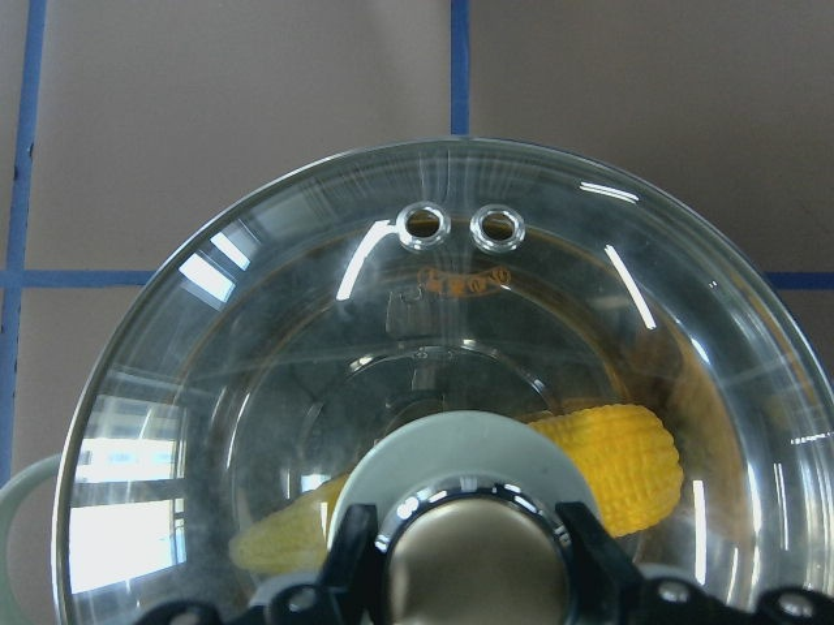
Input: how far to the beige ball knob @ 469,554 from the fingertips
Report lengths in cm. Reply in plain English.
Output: The gap between the jaw tips and the beige ball knob @ 469,554 is about 3.3cm.
